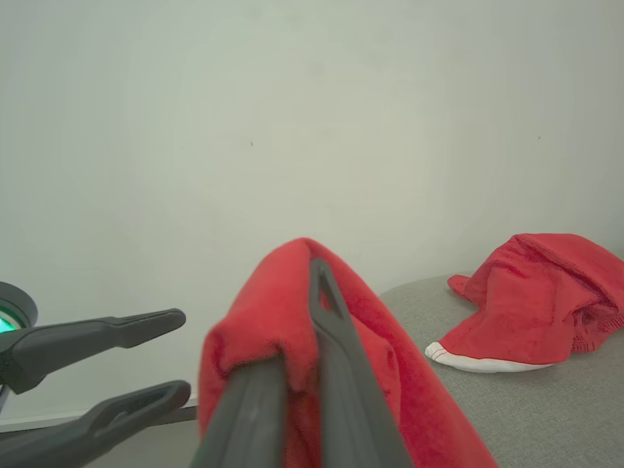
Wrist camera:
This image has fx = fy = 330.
What depth would a depth sensor at the camera report for the surface at (198, 177)?
A) 568 mm
B) 317 mm
C) 1019 mm
D) 1829 mm
Answer:
A)
Of the two, the surface at (341, 80) and the surface at (547, 294), which one is farther back?
A) the surface at (547, 294)
B) the surface at (341, 80)
Answer:
B)
Camera distance of the surface at (560, 49)?
A) 559 mm
B) 332 mm
Answer:
A)
How far would I have to move to get from the surface at (341, 80) to the surface at (63, 233) in a straight line?
A) 536 mm
B) 313 mm
C) 183 mm
Answer:
A)
the depth at the surface at (301, 189)?
A) 591 mm
B) 276 mm
Answer:
A)
what depth is the surface at (378, 44) at
A) 138 mm
B) 273 mm
C) 540 mm
Answer:
C)
How long would a straight line from the surface at (560, 49) to the surface at (198, 177) be?
A) 346 mm
B) 645 mm
Answer:
B)
Camera distance of the surface at (63, 233)?
A) 1040 mm
B) 169 mm
C) 310 mm
D) 568 mm
Answer:
D)
